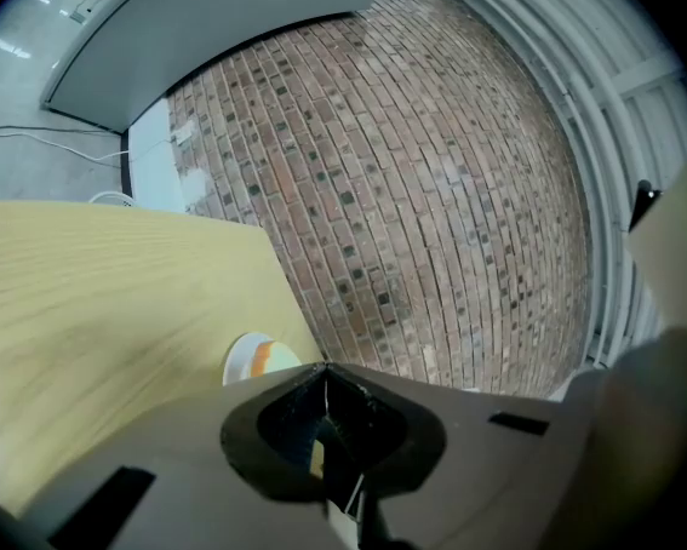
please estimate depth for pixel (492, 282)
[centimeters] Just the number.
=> 69.8
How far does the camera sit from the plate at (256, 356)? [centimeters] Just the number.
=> 20.0
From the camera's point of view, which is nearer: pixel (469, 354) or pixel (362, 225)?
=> pixel (362, 225)
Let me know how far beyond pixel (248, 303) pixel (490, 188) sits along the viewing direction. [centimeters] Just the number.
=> 37.9
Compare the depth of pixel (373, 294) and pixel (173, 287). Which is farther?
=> pixel (373, 294)
